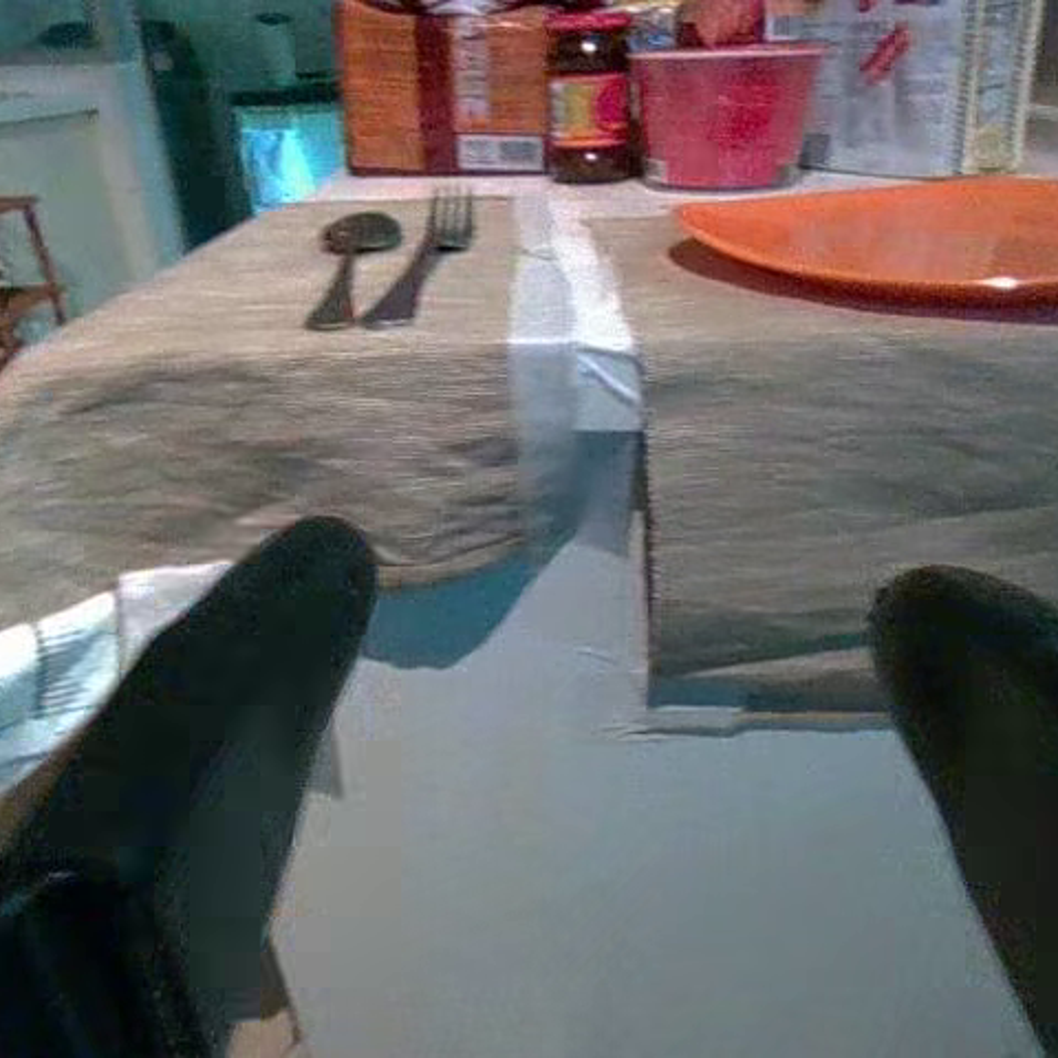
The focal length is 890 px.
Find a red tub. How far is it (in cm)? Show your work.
Pixel: (721, 109)
Edges: (641, 123), (806, 113)
Span in the image = sqrt((806 - 641)**2 + (123 - 113)**2) = 165 px
Actual span ~ 10.9 cm
Depth = focal length * actual span / span in the image = 890 * 10.9 / 165 = 58.8 cm
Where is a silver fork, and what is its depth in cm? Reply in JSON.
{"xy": [450, 208], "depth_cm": 48.2}
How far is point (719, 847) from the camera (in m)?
0.456
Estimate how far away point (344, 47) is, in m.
0.680
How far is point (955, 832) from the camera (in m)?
0.085
